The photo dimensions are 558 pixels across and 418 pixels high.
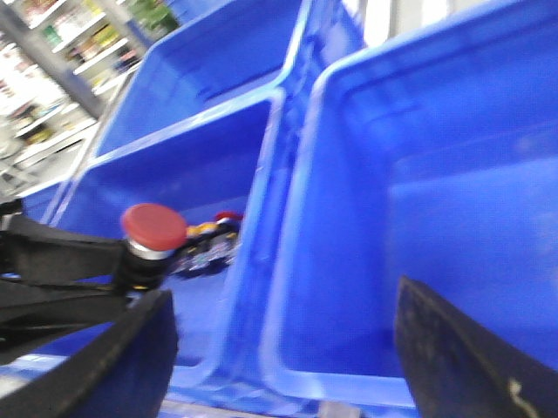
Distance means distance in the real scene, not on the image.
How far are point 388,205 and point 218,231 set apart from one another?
262 millimetres

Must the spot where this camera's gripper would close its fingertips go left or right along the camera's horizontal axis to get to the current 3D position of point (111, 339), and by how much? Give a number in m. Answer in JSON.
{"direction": "left", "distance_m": 0.036}

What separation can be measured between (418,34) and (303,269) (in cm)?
23.9

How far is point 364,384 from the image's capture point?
9.80 inches

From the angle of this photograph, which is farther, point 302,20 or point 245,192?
point 245,192

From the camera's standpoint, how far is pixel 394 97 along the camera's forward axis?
45.5cm

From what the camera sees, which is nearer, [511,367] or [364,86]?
[511,367]

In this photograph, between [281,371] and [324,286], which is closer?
[281,371]

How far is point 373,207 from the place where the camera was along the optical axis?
0.47m

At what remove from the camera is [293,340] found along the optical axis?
1.020ft

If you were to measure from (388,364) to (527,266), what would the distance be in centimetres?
15.2

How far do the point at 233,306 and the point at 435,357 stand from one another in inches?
10.62

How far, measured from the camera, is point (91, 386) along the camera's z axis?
0.07 metres

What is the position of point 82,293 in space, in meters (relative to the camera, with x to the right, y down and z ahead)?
(-0.110, 0.054, 0.244)

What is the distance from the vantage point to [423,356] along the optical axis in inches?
3.85

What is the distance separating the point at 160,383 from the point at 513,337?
350mm

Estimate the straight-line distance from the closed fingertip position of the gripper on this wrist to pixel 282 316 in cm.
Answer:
19.9

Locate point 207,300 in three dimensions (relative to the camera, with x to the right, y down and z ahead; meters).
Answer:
(-0.098, 0.146, 0.617)

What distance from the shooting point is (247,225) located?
38.8cm

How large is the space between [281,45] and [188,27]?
0.601 feet

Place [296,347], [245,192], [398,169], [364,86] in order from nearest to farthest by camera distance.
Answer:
1. [296,347]
2. [364,86]
3. [398,169]
4. [245,192]

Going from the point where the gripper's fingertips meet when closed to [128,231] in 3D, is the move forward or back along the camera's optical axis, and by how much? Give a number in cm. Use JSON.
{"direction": "forward", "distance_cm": 12.3}

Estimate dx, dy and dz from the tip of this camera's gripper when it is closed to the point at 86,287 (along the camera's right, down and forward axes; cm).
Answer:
(-11.1, 1.9, 13.1)

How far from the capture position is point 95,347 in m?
0.09

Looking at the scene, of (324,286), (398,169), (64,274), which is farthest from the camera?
(398,169)

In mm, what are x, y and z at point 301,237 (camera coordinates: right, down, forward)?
(20, 31, 347)

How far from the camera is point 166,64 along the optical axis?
91.4 centimetres
